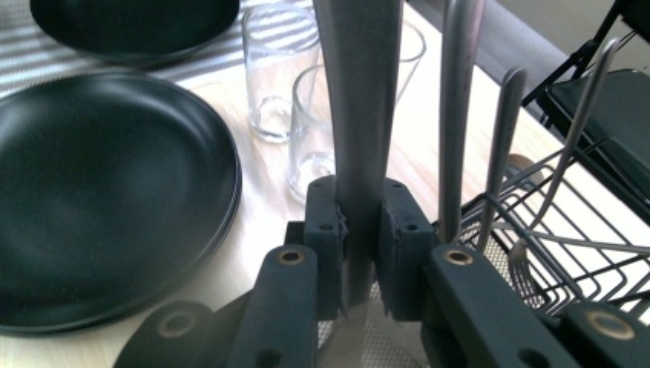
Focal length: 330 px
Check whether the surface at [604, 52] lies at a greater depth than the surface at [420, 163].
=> no
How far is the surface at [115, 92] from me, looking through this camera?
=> It's roughly 11.6 in from the lens.
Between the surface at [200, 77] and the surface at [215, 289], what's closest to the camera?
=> Closer: the surface at [215, 289]
